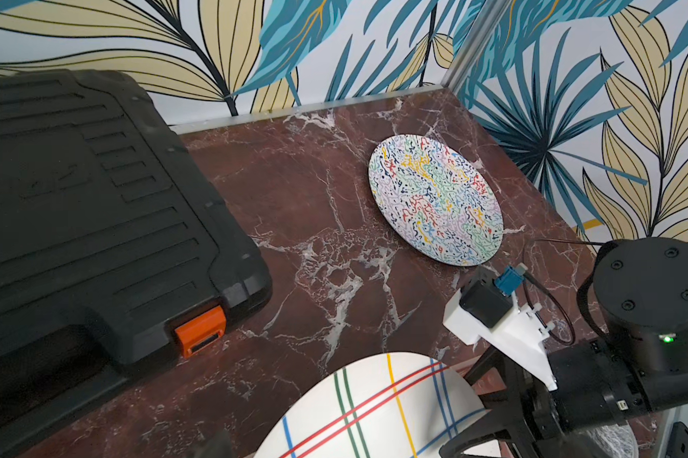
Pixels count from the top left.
Q: Relative to my gripper, is the black tool case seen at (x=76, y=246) on the left or the right?
1) left
2) right
A: 1
Q: How far away from the viewer does the black tool case sit?
1) 130 millimetres
2) 255 millimetres
A: 2
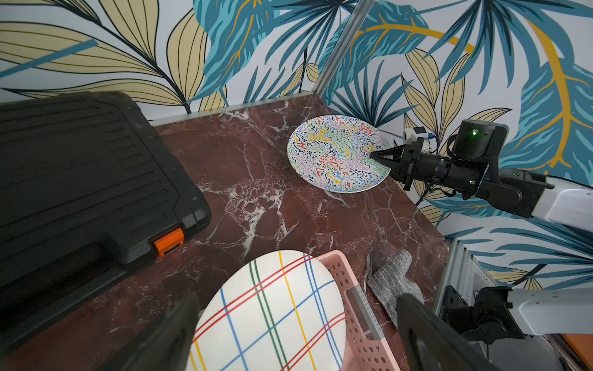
Q: Relative to my gripper, is the black tool case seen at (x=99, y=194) on the left or the right?
1) left
2) right
A: 1
Q: How far away from the viewer does the grey cloth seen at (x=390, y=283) sit?
1) 216 millimetres
2) 445 millimetres
A: 2
